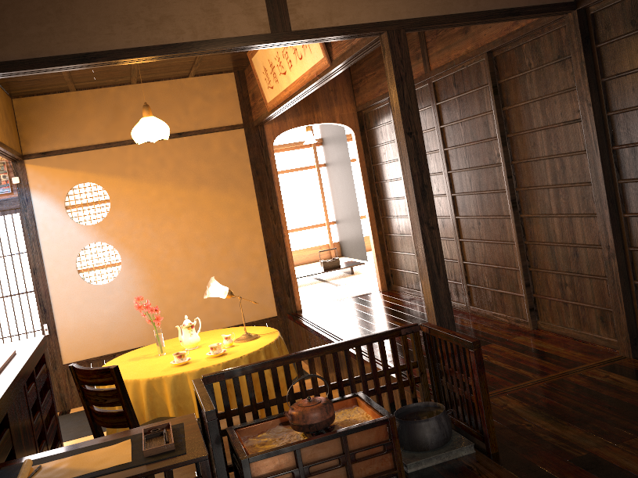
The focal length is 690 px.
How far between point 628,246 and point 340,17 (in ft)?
6.74

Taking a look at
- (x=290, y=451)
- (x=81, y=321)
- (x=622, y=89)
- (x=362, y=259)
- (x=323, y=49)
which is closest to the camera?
(x=290, y=451)

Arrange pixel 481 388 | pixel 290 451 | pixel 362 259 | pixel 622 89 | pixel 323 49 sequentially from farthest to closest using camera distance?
1. pixel 362 259
2. pixel 323 49
3. pixel 622 89
4. pixel 481 388
5. pixel 290 451

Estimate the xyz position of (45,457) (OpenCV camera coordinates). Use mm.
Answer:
(-1161, 927, 3033)

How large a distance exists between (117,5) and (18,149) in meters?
3.82

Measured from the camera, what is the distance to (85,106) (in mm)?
6812

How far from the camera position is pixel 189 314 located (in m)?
7.14

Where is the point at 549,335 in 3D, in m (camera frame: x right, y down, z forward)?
(1.57, 0.66, 4.74)

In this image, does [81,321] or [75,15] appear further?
[81,321]

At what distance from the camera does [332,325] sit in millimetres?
6389

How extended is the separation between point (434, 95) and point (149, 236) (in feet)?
10.4

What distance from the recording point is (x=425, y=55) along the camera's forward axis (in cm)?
569

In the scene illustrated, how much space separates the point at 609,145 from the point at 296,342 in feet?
13.7

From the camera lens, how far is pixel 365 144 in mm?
7579

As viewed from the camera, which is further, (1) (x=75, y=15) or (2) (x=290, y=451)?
(1) (x=75, y=15)

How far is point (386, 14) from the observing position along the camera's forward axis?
11.5ft

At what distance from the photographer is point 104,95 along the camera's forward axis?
22.5 feet

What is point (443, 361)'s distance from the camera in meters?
3.40

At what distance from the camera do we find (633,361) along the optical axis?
3897 millimetres

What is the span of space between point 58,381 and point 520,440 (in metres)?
5.04

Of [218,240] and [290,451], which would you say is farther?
[218,240]

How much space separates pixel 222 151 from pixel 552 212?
3733mm

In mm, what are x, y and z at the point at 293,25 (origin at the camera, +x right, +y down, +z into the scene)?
(-127, -1053, 3378)
